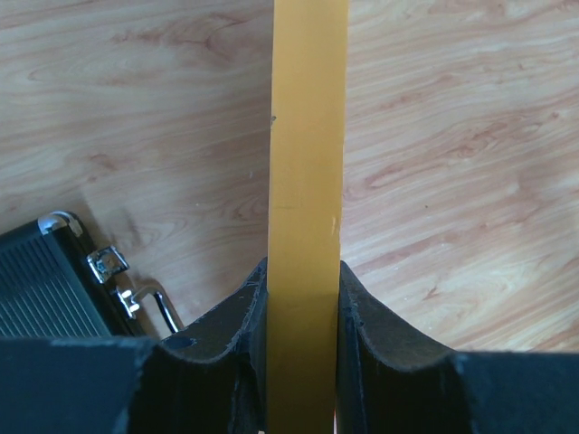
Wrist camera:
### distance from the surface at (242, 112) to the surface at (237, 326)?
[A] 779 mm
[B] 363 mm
[B]

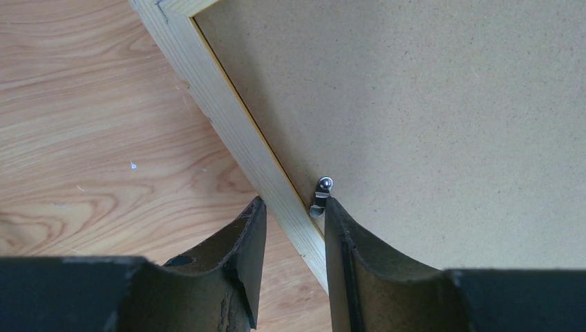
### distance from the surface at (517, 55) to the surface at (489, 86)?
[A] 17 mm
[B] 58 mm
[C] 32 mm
[A]

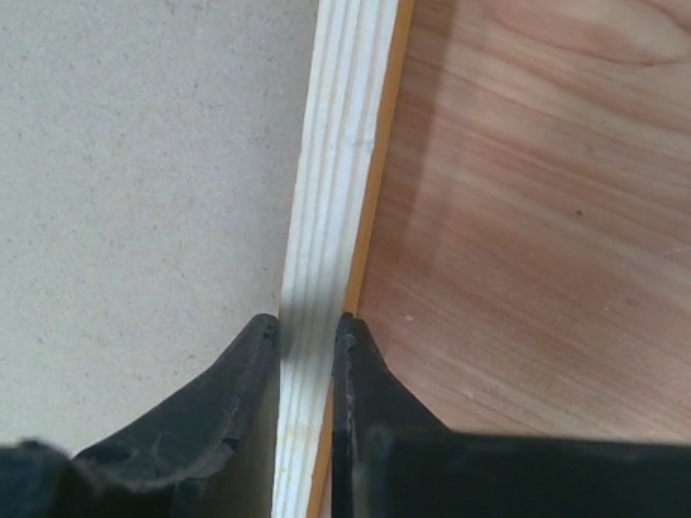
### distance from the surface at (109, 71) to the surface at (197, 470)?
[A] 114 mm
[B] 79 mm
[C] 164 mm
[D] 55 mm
[A]

